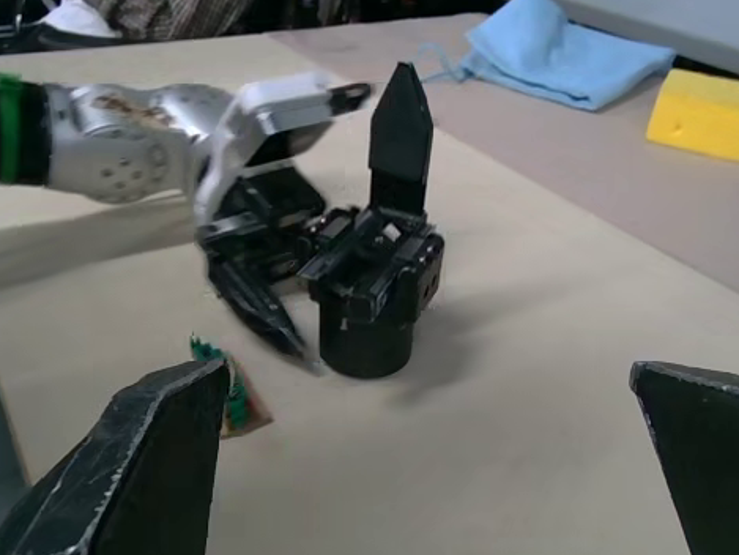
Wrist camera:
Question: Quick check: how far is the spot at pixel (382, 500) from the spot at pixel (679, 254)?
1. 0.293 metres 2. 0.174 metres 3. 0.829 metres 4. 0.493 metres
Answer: 1

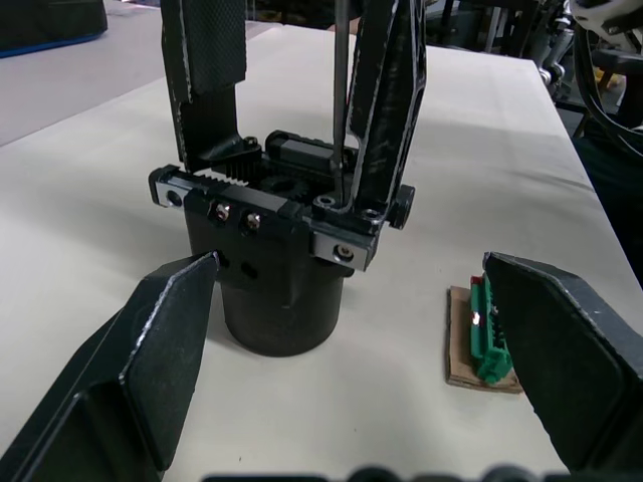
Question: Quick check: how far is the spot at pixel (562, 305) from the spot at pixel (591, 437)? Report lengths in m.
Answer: 0.022 metres

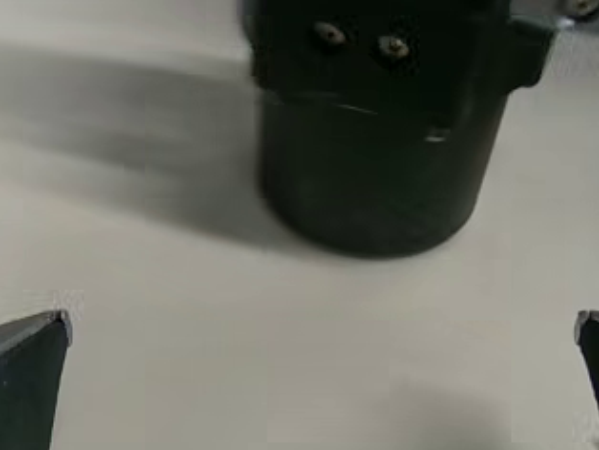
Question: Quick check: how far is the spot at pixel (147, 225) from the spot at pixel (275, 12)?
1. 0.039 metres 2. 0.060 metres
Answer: 2

